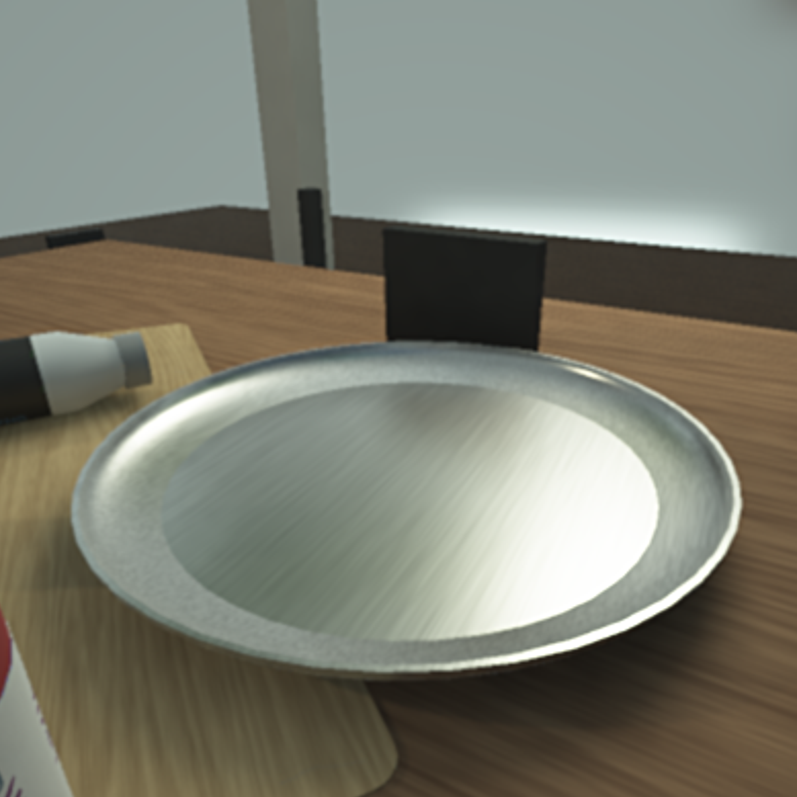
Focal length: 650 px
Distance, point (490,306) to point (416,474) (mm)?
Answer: 161
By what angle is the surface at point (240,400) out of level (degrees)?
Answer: 22
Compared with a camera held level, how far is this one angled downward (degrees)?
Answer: 23
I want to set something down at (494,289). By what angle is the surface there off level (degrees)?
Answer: 90
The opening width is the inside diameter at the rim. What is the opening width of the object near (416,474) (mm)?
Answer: 256
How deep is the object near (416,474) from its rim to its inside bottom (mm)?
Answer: 16
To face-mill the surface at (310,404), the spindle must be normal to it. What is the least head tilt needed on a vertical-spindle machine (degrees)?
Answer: 1
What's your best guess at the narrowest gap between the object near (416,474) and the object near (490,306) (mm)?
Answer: 21
